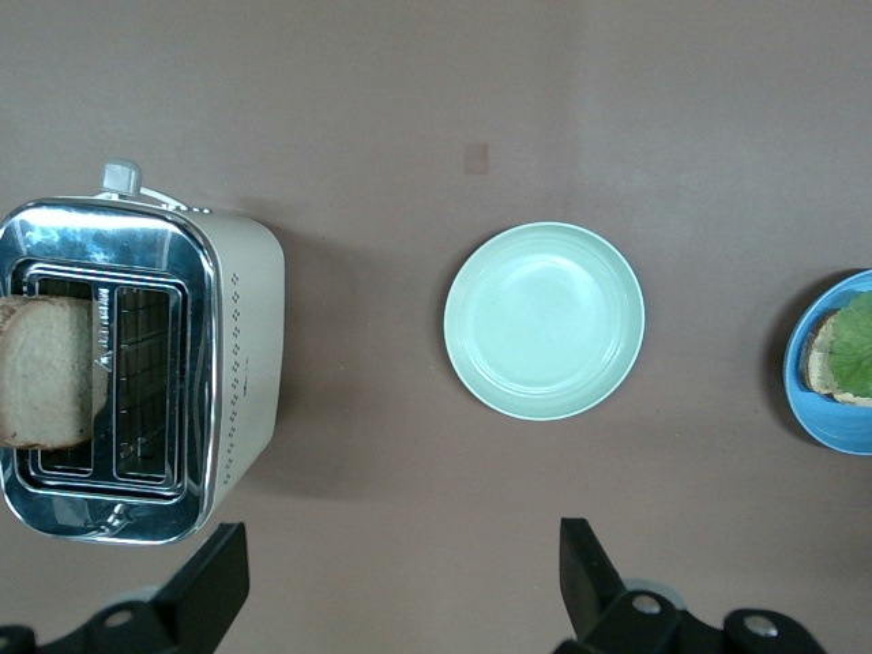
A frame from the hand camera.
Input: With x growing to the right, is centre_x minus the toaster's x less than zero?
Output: no
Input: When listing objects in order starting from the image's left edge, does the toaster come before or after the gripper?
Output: before
